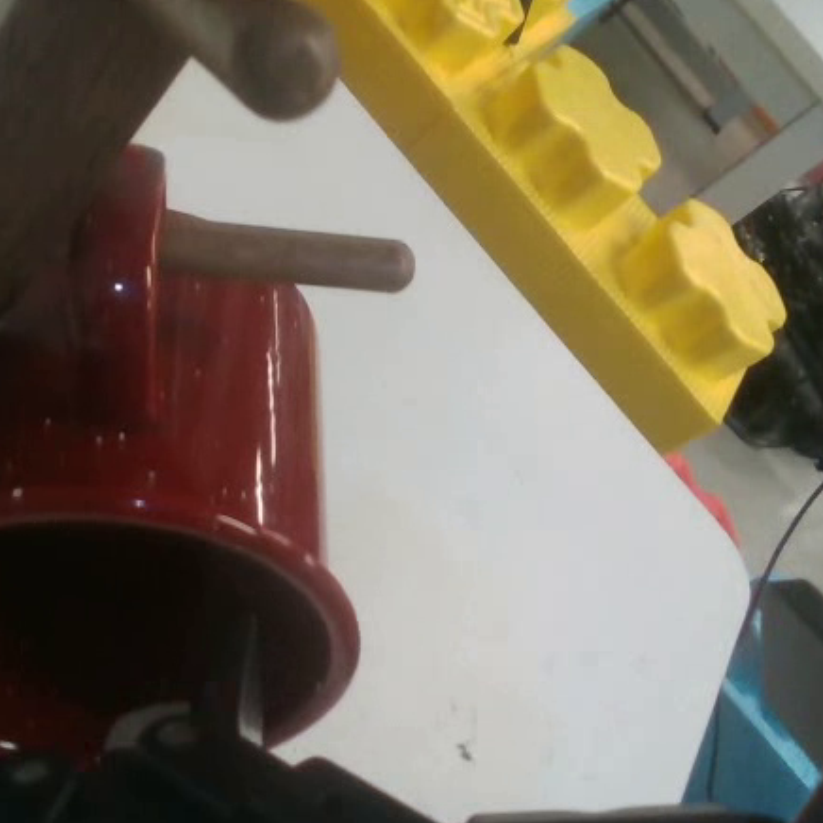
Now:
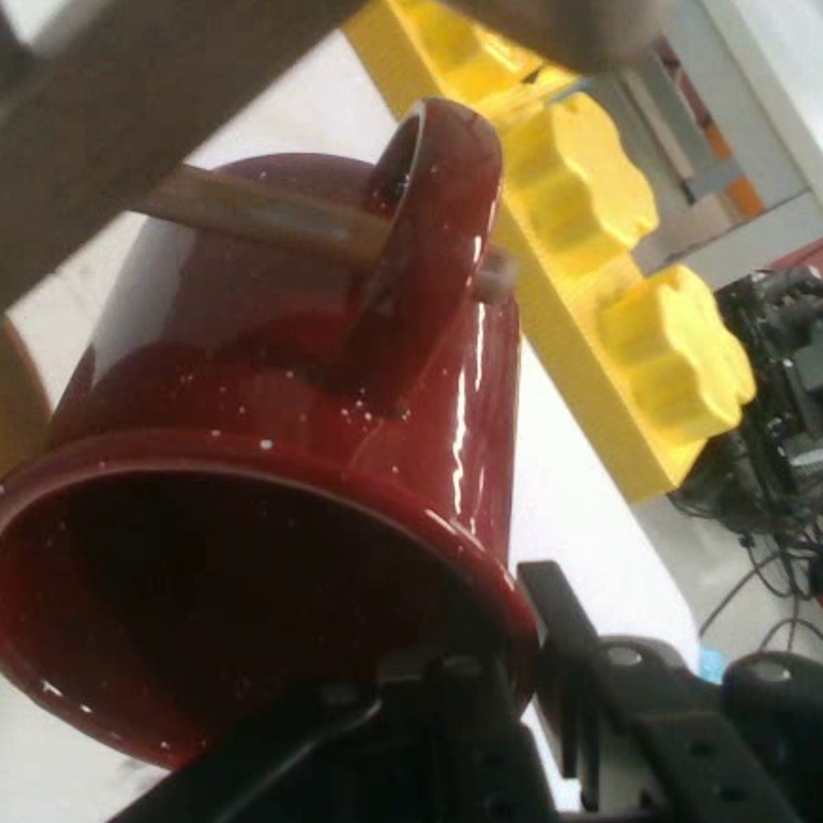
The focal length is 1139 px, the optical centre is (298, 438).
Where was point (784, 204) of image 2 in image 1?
[796, 121]
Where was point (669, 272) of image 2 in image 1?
[680, 209]
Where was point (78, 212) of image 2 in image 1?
out of view
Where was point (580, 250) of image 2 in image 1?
[586, 201]
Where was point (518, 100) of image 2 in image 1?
[503, 64]
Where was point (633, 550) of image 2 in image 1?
[666, 492]
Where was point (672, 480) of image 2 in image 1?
[715, 417]
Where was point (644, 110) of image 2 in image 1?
[653, 47]
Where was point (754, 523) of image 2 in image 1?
out of view
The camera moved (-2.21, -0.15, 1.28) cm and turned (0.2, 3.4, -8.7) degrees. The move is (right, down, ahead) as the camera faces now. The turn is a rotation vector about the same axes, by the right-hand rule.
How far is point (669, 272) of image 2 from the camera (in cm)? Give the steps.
Match in image 1: (680, 209)
Lens distortion: small
Corrected for the turn = (680, 209) rotated by (-0.2, -3.4, 8.7) degrees = (635, 272)
Disparity in x = 635 - 669 = -34 px
Pixels from centre = 635 - 298 = 337 px
Depth = (focal length * move right - pixels from centre * move ahead) / disparity = (1139 * (-2.21) - 337 * 1.28) / (-34) = (-2517.19 - 431.36) / (-34) = -2948.55 / (-34) = 86.7 cm
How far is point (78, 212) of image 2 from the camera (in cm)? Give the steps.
Match in image 1: out of view, so can't triangulate
Estimated depth ≈ 17.0 cm
